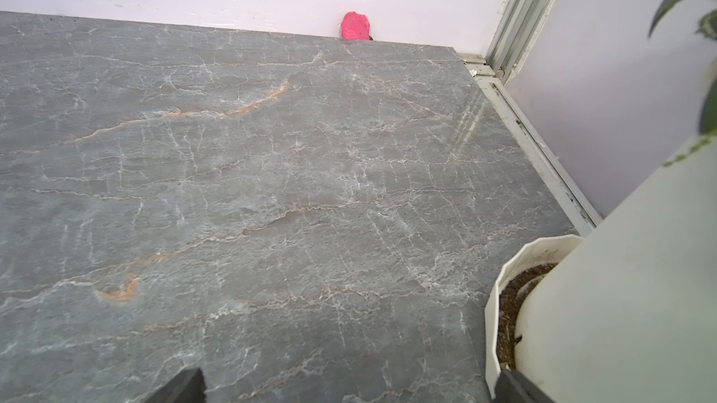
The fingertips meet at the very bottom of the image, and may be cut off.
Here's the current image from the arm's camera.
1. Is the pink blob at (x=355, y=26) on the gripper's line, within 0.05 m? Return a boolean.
False
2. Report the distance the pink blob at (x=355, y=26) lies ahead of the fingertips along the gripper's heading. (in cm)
The approach depth from the fingertips to the pink blob at (x=355, y=26) is about 37.9 cm.
